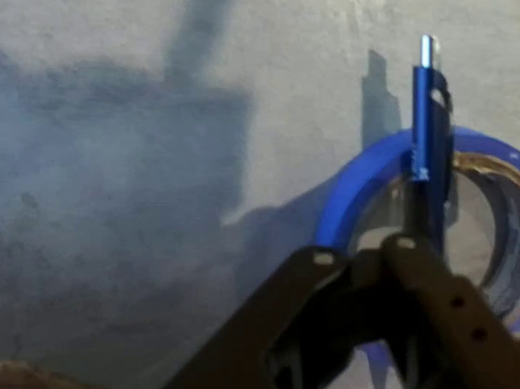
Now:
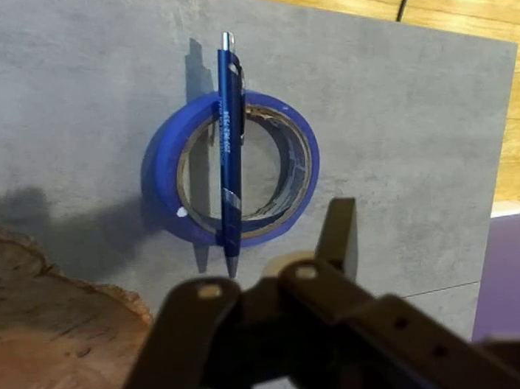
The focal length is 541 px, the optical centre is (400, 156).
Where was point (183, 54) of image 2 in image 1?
[359, 76]
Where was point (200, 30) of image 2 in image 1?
[385, 36]
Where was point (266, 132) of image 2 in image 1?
[478, 189]
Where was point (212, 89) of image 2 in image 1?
[401, 126]
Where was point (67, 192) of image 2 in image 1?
[194, 286]
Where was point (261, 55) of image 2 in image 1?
[475, 70]
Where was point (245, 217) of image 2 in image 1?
hidden
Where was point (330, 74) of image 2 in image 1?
out of view
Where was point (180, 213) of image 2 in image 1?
hidden
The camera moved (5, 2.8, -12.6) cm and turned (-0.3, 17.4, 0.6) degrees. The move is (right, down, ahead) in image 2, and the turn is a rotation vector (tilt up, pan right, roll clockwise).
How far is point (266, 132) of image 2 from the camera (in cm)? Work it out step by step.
Same point in image 1: (478, 189)
Lens distortion: small
Corrected for the turn = (478, 189) rotated by (0.3, -17.4, -0.6) degrees = (313, 186)
Shift in y = 186 - 132 = 54 px
Pixels from centre = 186 - 156 = 30 px
Depth = (focal length * move down - pixels from centre * move ahead) / shift = (541 * 2.8 - 30 * (-12.6)) / 54 = (1514.8 - (-378)) / 54 = 1892.8 / 54 = 35.1 cm
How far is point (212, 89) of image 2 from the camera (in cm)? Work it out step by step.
Same point in image 1: (401, 126)
Lens distortion: small
Corrected for the turn = (401, 126) rotated by (0.3, -17.4, -0.6) degrees = (231, 123)
Shift in y = 123 - 89 = 34 px
Pixels from centre = 123 - 156 = -33 px
Depth = (focal length * move down - pixels from centre * move ahead) / shift = (541 * 2.8 - (-33) * (-12.6)) / 34 = (1514.8 - 415.8) / 34 = 1099 / 34 = 32.3 cm
